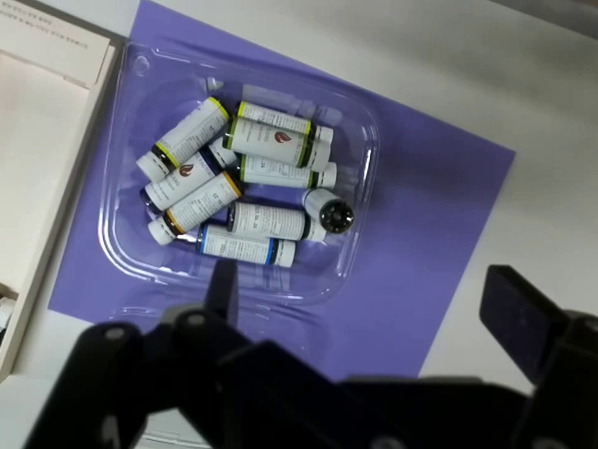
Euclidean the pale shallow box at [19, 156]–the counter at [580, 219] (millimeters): 474
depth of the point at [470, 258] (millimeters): 410
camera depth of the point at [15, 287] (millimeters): 361
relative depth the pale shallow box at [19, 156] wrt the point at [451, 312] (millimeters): -69
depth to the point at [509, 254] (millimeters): 414
